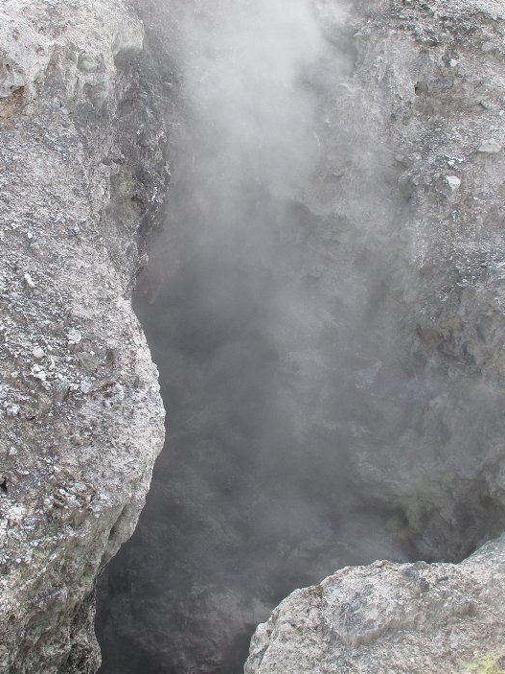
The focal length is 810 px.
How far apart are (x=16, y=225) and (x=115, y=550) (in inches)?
114

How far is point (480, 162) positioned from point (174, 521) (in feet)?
19.6

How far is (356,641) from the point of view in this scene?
603 cm

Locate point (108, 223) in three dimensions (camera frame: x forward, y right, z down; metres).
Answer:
(8.22, -1.49, -1.17)

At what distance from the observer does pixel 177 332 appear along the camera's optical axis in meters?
11.4

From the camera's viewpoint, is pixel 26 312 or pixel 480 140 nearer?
pixel 26 312

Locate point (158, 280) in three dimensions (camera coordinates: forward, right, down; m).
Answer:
(10.60, -1.25, -0.75)

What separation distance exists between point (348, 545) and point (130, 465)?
4.94 m

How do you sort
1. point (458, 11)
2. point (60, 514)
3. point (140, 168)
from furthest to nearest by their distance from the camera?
point (458, 11) > point (140, 168) > point (60, 514)

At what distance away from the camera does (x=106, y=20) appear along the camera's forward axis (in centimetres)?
810

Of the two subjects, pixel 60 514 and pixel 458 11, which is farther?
pixel 458 11

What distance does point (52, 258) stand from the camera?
269 inches

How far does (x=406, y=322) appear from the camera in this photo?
33.2ft

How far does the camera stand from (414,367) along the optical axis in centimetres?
1015

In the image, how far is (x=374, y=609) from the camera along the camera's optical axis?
608 centimetres

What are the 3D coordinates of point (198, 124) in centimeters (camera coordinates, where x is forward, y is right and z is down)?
(989, -67, -267)

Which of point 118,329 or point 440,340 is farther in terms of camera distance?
point 440,340

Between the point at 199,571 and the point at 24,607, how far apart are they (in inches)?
194

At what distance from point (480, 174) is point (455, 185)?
354 mm

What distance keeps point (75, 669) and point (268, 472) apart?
4772 millimetres

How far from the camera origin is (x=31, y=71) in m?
7.26

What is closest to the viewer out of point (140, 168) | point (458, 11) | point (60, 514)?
point (60, 514)

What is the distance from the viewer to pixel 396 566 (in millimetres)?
6581
